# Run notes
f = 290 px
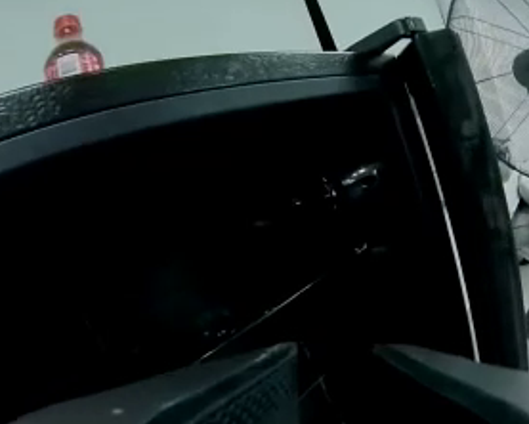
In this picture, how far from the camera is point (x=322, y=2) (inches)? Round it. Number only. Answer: 40
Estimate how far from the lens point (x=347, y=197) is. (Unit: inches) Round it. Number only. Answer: 10
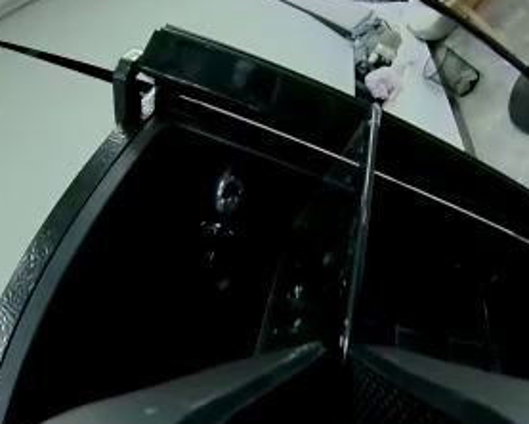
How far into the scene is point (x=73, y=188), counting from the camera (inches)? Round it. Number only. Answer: 8
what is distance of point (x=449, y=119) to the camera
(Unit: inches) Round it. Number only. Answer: 49
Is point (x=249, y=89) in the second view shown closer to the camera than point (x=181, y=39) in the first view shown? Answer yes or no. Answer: yes
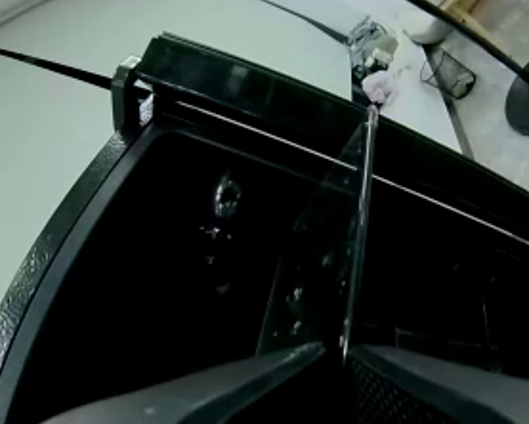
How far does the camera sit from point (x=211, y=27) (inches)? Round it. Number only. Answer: 62
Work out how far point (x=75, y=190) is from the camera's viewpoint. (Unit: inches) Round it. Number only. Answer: 8
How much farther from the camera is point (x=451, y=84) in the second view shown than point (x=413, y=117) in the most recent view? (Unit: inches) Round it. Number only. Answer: 8
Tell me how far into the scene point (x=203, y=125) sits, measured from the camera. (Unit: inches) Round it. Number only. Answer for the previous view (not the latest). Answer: 10
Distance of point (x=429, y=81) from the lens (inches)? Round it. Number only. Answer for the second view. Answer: 56
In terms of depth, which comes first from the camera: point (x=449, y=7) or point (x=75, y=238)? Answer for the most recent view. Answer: point (x=75, y=238)
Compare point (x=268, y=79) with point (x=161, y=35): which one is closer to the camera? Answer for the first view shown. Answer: point (x=268, y=79)
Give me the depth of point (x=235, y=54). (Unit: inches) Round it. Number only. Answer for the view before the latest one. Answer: 8
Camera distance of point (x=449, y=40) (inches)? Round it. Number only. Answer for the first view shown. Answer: 7
